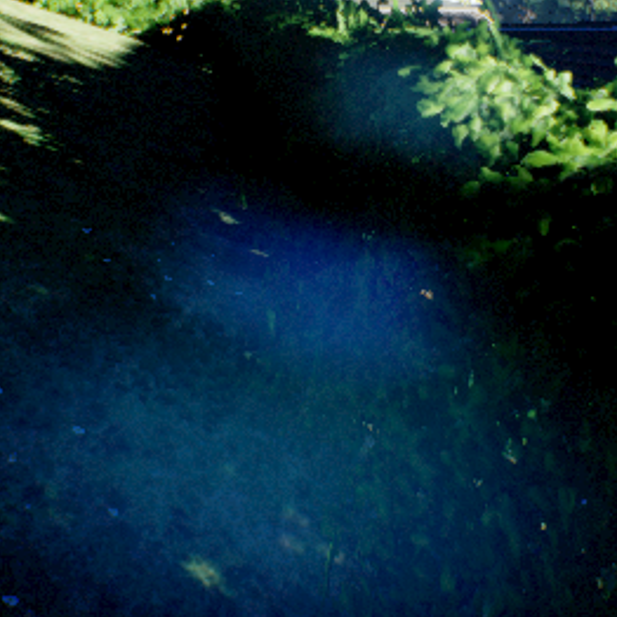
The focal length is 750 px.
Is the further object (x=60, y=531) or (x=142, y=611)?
(x=60, y=531)

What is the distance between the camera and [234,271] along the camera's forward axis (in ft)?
26.6

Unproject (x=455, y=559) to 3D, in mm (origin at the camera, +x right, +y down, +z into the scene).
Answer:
(463, 754, 2443)

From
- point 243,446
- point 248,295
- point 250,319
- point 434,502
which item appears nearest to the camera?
point 434,502

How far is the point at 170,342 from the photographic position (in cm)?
618

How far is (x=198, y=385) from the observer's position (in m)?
5.73

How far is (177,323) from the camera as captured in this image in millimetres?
6528

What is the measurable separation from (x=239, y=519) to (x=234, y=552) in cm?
27

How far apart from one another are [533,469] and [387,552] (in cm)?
93

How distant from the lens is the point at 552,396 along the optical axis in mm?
2691

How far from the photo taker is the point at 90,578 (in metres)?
3.81

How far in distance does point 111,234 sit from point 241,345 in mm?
2230

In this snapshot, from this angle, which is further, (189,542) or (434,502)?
(189,542)

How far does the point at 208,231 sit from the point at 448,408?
6552mm

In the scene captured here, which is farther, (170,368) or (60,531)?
(170,368)

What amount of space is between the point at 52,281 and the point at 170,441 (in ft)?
7.20

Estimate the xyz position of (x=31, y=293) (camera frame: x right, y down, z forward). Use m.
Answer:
(-2.13, -0.16, 6.14)

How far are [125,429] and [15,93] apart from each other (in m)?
9.06

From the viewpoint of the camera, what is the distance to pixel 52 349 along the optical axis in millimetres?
5494

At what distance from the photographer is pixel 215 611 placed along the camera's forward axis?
3.88 meters

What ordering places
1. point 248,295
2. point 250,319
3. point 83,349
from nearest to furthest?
1. point 83,349
2. point 250,319
3. point 248,295

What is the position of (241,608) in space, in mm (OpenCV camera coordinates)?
(-301, 1409, 3950)

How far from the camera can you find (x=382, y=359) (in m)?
3.96
